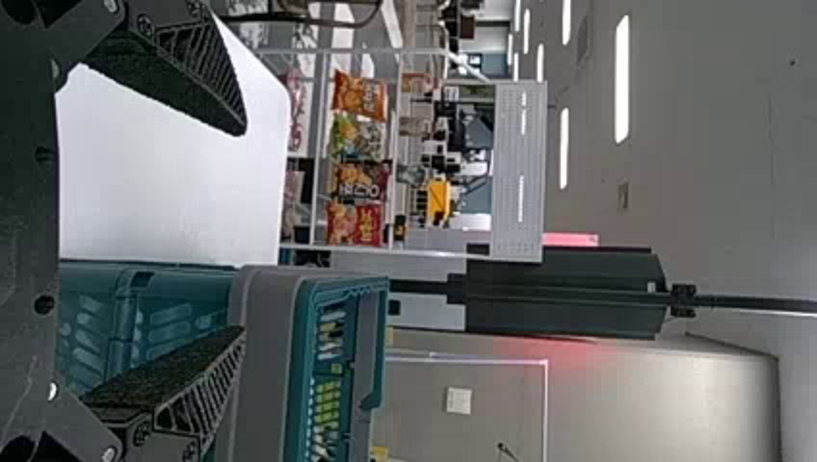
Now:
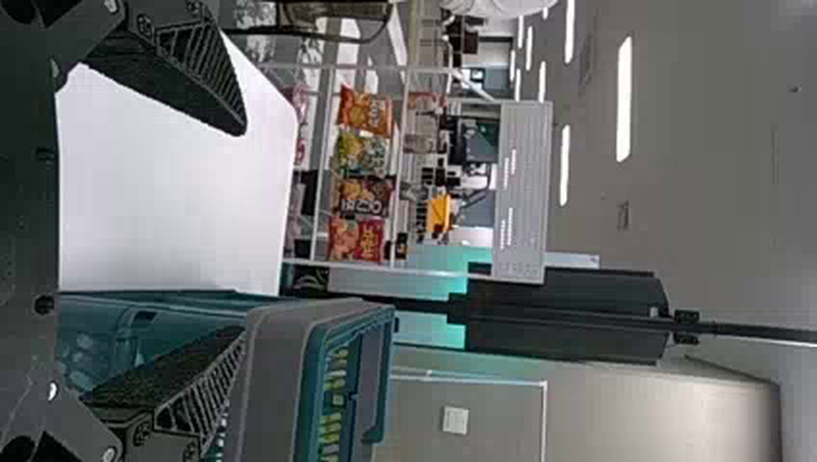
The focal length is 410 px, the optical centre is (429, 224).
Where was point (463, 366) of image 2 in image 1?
[464, 347]
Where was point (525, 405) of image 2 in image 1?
[526, 383]
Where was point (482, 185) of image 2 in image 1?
[482, 172]
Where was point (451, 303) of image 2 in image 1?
[451, 283]
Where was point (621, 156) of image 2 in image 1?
[619, 139]
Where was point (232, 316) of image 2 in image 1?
[226, 275]
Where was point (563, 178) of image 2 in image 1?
[562, 161]
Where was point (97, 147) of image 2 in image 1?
[90, 120]
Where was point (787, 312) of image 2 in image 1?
[785, 286]
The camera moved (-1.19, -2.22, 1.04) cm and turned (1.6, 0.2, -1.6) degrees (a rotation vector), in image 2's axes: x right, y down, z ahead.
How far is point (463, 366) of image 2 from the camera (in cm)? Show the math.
Same point in image 1: (464, 347)
Lens distortion: small
With the camera's turn undone = (464, 347) rotated by (-1.6, -0.2, 1.6) degrees = (459, 360)
Shift in y = 360 − 366 = -6 px, too small to triangulate
Estimated depth ≈ 207.0 cm
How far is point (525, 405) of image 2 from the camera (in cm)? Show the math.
Same point in image 1: (526, 383)
Lens distortion: small
With the camera's turn undone = (526, 383) rotated by (-1.6, -0.2, 1.6) degrees = (521, 399)
Shift in y = 399 − 405 = -6 px, too small to triangulate
Estimated depth ≈ 201.4 cm
